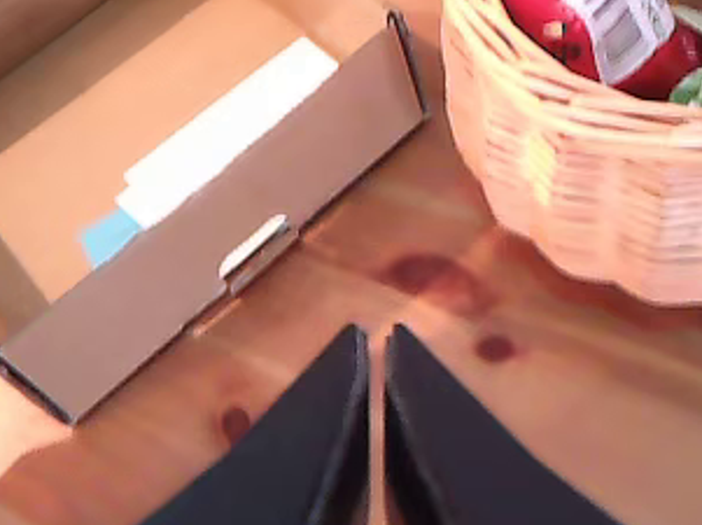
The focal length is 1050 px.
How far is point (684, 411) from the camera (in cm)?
36.3
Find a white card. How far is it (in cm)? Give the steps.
Pixel: (225, 127)
Edges: (125, 209), (324, 52)
Apparent span = √((324 - 125)² + (209 - 52)²) = 253 px
True span ≈ 11.6 cm
Depth = focal length · true span / apparent span = 1050 · 11.6 / 253 = 48.1 cm
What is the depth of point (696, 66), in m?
0.38
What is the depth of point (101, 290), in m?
0.37
